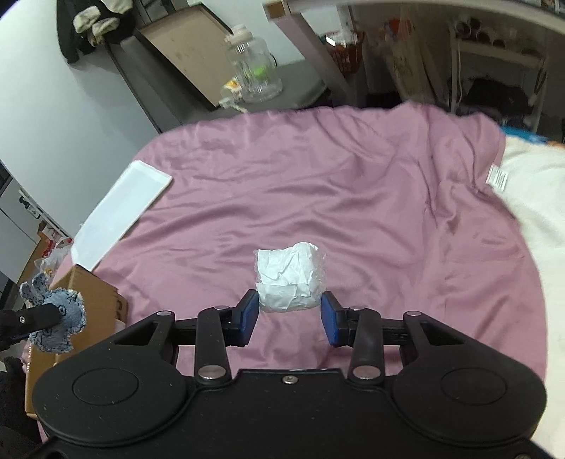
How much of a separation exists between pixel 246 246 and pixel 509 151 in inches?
14.93

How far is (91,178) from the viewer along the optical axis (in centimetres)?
120.6

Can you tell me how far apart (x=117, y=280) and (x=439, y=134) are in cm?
51.7

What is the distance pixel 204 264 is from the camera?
30.4 cm

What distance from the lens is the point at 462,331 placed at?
0.17 metres

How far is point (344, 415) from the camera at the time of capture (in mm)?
43

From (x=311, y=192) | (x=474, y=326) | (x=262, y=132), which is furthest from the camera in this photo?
(x=262, y=132)

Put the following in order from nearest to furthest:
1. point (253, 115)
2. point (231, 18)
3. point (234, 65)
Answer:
point (253, 115)
point (234, 65)
point (231, 18)

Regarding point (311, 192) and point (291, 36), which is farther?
point (291, 36)

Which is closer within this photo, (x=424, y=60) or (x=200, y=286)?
(x=200, y=286)

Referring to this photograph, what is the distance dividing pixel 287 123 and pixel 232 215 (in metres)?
0.20

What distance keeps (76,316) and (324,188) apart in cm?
29.2

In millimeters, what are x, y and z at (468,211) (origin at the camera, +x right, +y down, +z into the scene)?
(190, -23, 235)

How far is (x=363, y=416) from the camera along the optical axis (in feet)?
0.14

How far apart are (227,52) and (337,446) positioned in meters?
0.77

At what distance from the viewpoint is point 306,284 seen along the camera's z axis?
0.13 meters

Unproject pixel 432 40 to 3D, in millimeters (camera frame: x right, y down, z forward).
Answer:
(372, -507, 479)

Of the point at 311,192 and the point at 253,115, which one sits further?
the point at 253,115

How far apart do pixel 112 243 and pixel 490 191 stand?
23.58 inches

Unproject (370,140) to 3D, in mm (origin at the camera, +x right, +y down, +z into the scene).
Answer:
(116, -134, 353)

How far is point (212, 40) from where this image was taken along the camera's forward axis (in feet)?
2.47

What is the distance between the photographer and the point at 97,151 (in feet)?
3.96

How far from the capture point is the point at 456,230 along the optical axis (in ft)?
0.74
